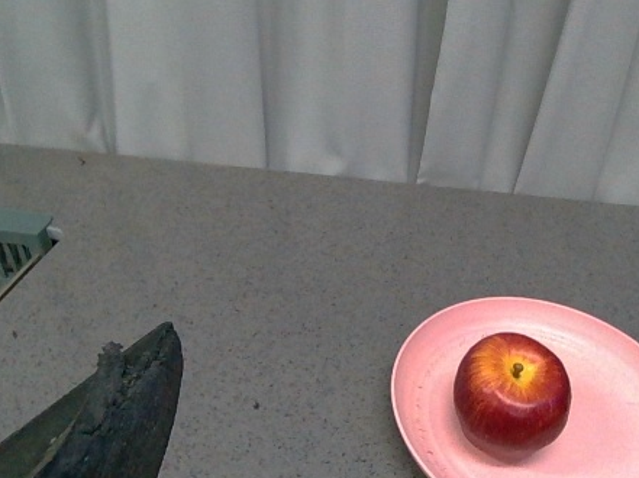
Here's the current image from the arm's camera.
In a 1x2 grid whose cells are indexed by decreasing x, which cell contains the apple, column 0 or column 1?
Answer:
column 0
If this photo were printed across a two-page spread, which page would the apple be on, right or left?
Answer:
right
